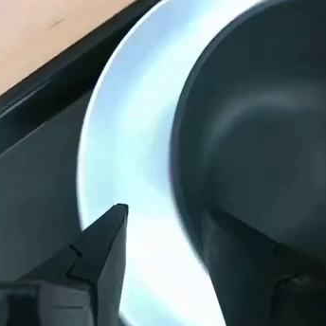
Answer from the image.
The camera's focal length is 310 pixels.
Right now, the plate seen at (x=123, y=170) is 7.6cm from the gripper tips.
